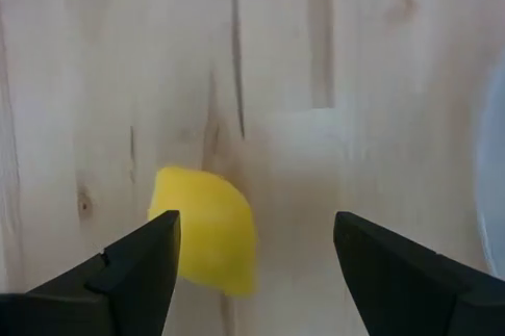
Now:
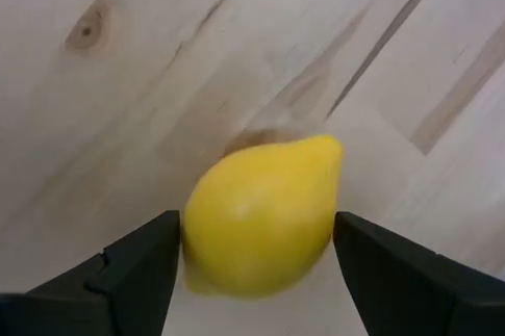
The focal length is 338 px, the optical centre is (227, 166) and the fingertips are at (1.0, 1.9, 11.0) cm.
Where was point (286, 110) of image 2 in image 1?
[215, 156]
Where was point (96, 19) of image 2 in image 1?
[84, 197]
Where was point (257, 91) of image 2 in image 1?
[190, 162]
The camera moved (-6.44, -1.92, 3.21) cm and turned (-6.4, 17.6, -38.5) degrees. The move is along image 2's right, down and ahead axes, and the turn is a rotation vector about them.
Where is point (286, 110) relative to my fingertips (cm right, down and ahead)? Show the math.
Same point in image 1: (215, 156)
Lens distortion: small
Corrected for the turn = (215, 156) rotated by (6.4, -17.6, 38.5) degrees = (136, 78)
Shift in x = 136 − 286 = -150 px
Pixels from centre = 136 − 227 = -91 px
Depth = (focal length × move right − pixels from centre × move ahead) / shift = (338 × (-6.44) − (-91) × 3.21) / (-150) = (-2176.72 − (-292.11)) / (-150) = -1884.61 / (-150) = 12.6 cm
Right of the camera = (x − centre x) × depth / focal length = (286 − 227) × 12.6 / 338 = 2.2 cm
Down from the camera = (y − centre y) × depth / focal length = (110 − 166) × 12.6 / 338 = -2.1 cm
From the fingertips = (right, down, depth) − fingertips = (2.2, -2.1, 12.6) − (1.0, 1.9, 11.0) = (1.2, -4.0, 1.6) cm
Between the fingers? no
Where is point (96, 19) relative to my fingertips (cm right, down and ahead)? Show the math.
Same point in image 1: (84, 197)
Lens distortion: small
Corrected for the turn = (84, 197) rotated by (6.4, -17.6, 38.5) degrees = (-27, 8)
Shift in x = -27 − 96 = -123 px
Pixels from centre = -27 − 227 = -254 px
Depth = (focal length × move right − pixels from centre × move ahead) / shift = (338 × (-6.44) − (-254) × 3.21) / (-123) = (-2176.72 − (-815.34)) / (-123) = -1361.38 / (-123) = 11.1 cm
Right of the camera = (x − centre x) × depth / focal length = (96 − 227) × 11.1 / 338 = -4.3 cm
Down from the camera = (y − centre y) × depth / focal length = (19 − 166) × 11.1 / 338 = -4.8 cm
From the fingertips = (right, down, depth) − fingertips = (-4.3, -4.8, 11.1) − (1.0, 1.9, 11.0) = (-5.3, -6.7, 0.1) cm
Between the fingers? no
